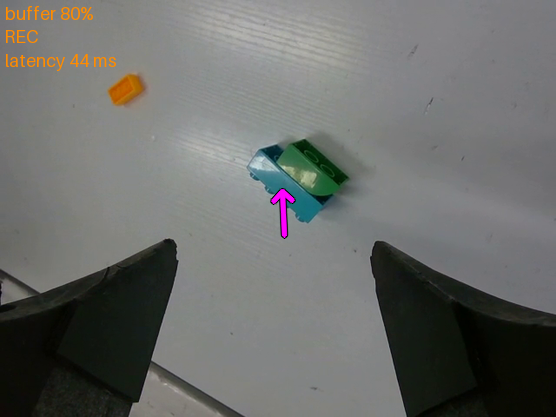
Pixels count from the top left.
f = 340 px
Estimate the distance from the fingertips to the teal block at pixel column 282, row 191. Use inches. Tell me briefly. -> Something like 4.3in.
